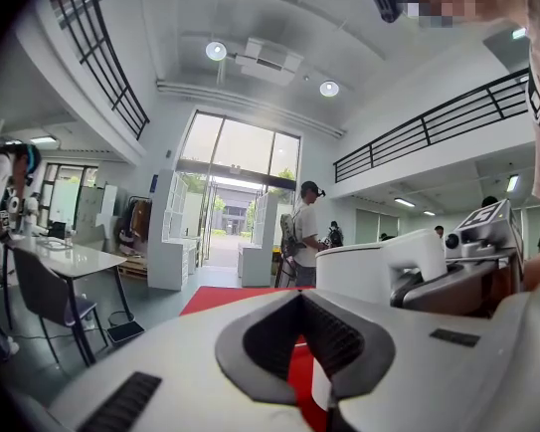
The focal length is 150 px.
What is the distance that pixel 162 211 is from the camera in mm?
2000

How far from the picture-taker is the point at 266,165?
4002mm

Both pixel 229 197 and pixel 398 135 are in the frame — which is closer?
pixel 398 135

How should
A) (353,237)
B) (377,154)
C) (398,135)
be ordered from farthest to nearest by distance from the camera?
1. (353,237)
2. (377,154)
3. (398,135)

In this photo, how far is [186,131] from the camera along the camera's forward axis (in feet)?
10.94

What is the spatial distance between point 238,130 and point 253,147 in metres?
0.66

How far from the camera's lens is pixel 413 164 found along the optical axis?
181.6 cm

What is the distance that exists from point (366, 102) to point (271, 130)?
9.429 ft

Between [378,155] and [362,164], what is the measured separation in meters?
0.55

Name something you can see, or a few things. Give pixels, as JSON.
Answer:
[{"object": "kettle", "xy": [376, 265]}]

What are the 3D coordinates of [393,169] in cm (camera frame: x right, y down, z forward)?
(232.9, -91.1, 223.4)

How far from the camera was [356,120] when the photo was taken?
3500 millimetres

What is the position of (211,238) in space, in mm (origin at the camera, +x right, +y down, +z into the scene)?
(-1449, 544, 3619)

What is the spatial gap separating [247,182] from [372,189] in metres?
3.10

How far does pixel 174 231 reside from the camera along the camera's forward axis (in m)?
2.56

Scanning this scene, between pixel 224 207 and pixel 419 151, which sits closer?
pixel 419 151

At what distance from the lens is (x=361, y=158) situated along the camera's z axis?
3.36 meters

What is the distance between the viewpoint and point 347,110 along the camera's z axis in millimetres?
3742
